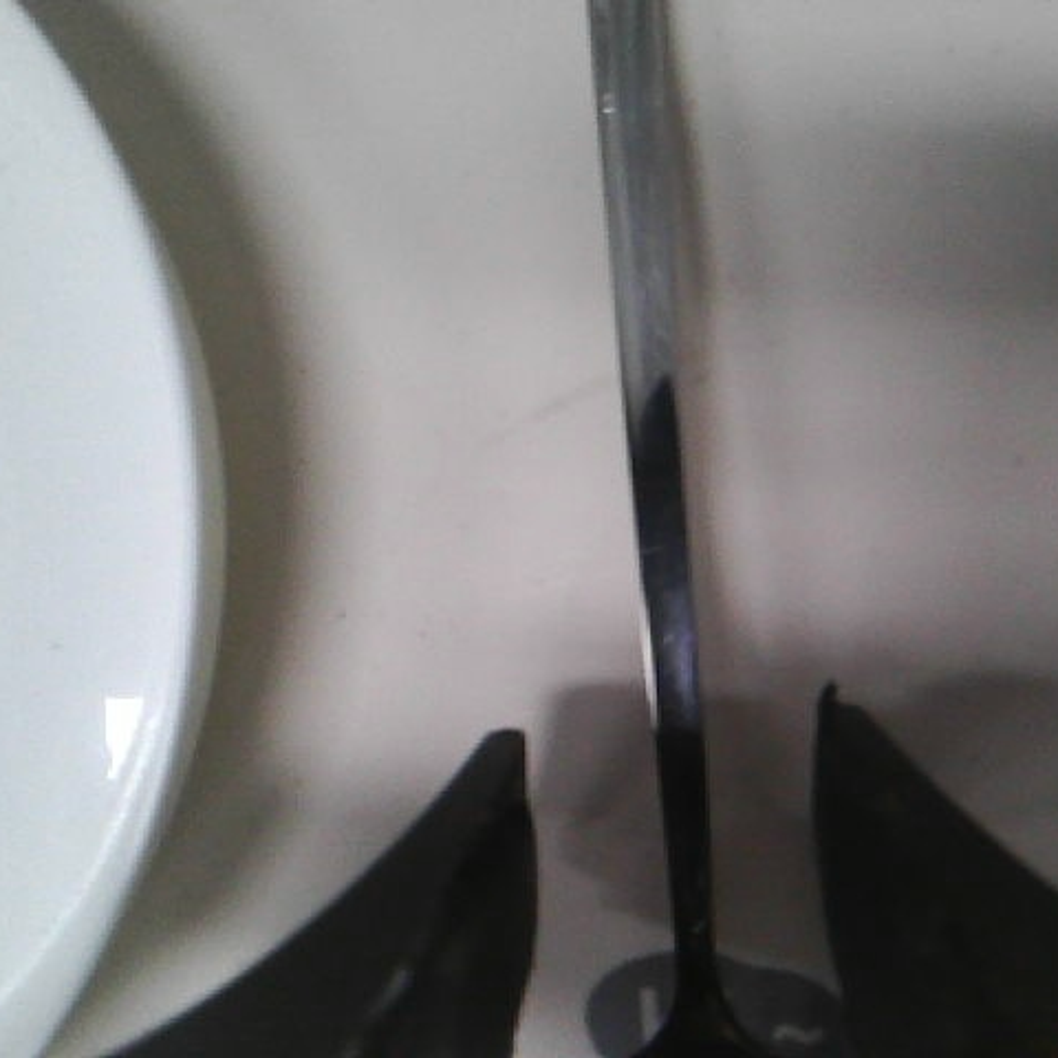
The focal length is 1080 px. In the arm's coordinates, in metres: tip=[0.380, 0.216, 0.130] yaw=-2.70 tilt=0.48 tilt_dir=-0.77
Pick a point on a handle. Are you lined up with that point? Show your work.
Handle: at (646, 397)
Going straight down, the gripper lands at: (700, 784)
Error right in the picture ≈ -0.005 m
Error up in the picture ≈ 0.046 m
Picture right, in the arm's axes = (cos(yaw), sin(yaw)) = (cos(-2.70), sin(-2.70)) = (-0.904, -0.427)
Picture up, in the arm's axes = (-sin(yaw), cos(yaw)) = (0.427, -0.904)
Move = error right × picture right + error up × picture up = -0.005 × (-0.904, -0.427) + 0.046 × (0.427, -0.904) = (0.024, -0.039) m
Target = tip + move = (0.380, 0.216) + (0.024, -0.039) = (0.404, 0.177) m
Length of the move = √(0.024² + (-0.039)²) = 0.046 m
Lined up (within 0.02 m)? 0.046 ≥ 0.02, so no
